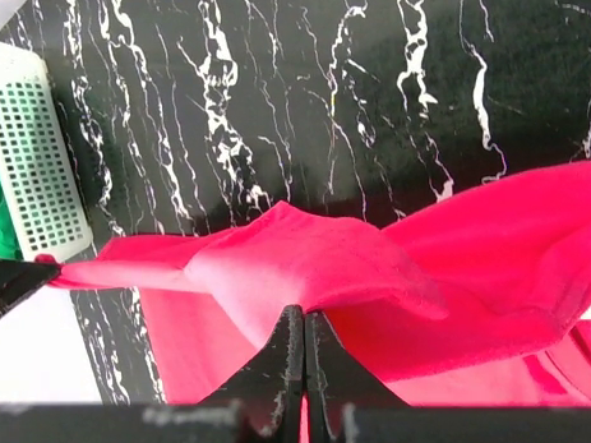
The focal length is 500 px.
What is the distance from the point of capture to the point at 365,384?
8.8 cm

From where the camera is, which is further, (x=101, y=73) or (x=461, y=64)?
(x=101, y=73)

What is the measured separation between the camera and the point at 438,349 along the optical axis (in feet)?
0.575

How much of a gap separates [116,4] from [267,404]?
1.914ft

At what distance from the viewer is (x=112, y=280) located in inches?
19.77

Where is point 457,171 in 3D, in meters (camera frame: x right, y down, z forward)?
(0.108, -0.033, 0.333)

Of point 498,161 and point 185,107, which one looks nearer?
point 498,161

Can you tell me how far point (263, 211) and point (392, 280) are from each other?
0.323 m

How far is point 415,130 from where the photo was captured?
349 mm

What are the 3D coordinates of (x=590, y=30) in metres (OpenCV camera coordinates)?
(0.157, -0.102, 0.266)

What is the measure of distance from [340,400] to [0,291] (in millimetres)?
542

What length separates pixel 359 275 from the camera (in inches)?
6.24

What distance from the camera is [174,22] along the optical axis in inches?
19.78

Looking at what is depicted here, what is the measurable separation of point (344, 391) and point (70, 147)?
72.6 centimetres

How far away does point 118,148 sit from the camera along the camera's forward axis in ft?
2.072

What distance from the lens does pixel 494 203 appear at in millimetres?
266

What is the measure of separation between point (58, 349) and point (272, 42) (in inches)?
28.60

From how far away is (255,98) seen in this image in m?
0.448

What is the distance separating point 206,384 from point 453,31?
48.5cm

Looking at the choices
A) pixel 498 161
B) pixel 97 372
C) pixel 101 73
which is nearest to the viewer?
pixel 498 161

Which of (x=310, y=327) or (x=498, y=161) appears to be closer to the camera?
(x=310, y=327)

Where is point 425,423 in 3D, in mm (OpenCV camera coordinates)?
(9, 14, 33)

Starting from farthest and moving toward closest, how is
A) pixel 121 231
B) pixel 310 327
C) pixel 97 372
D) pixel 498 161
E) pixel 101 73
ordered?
pixel 97 372 > pixel 121 231 > pixel 101 73 > pixel 498 161 > pixel 310 327
